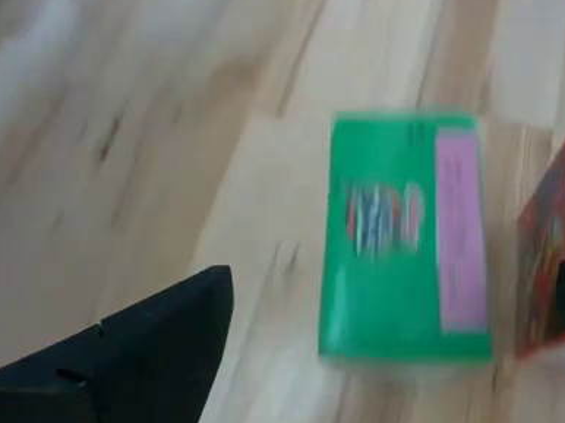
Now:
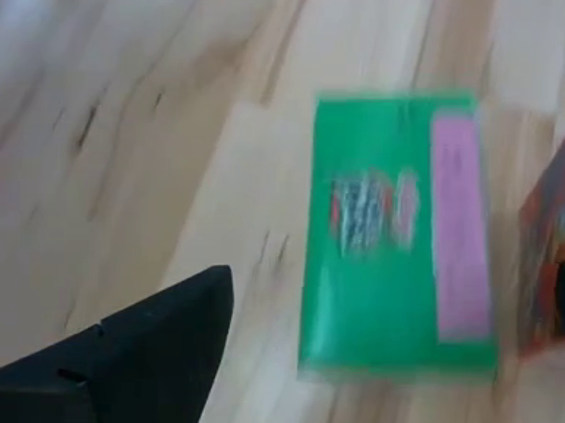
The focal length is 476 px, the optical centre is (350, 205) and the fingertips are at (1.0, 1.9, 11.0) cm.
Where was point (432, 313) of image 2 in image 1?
[436, 310]
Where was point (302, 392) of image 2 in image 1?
[317, 383]
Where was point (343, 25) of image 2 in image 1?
[352, 46]
